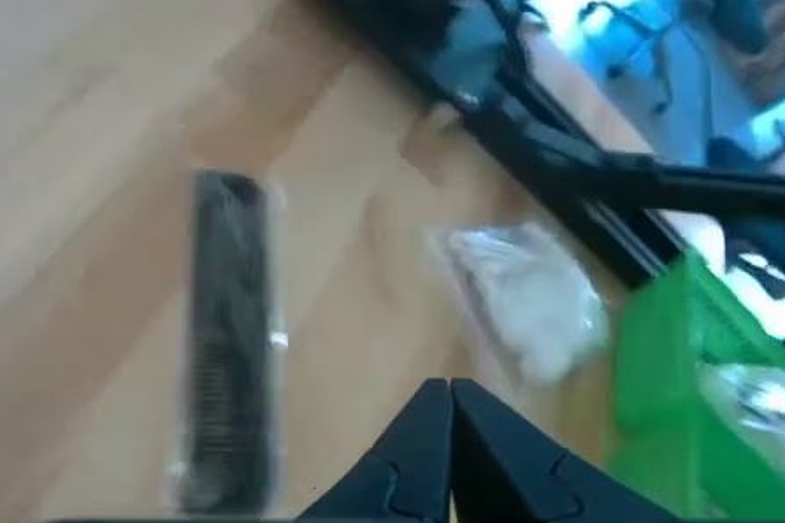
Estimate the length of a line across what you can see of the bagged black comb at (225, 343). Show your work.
Real size ≈ 2.9 cm
Edges: (188, 341), (270, 346)
Apparent size = √((270 - 188)² + (346 - 341)²) = 82 px
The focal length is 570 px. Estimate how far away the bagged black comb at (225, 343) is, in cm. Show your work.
Distance from the camera = focal length · real size / apparent size = 570 · 2.9 / 82 = 20.2 cm
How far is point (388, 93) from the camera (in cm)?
30.7
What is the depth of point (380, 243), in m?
0.263
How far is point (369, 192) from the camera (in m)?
0.271
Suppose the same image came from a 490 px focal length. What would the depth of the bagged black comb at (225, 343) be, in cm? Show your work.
Distance from the camera = focal length · real size / apparent size = 490 · 2.9 / 82 = 17.3 cm
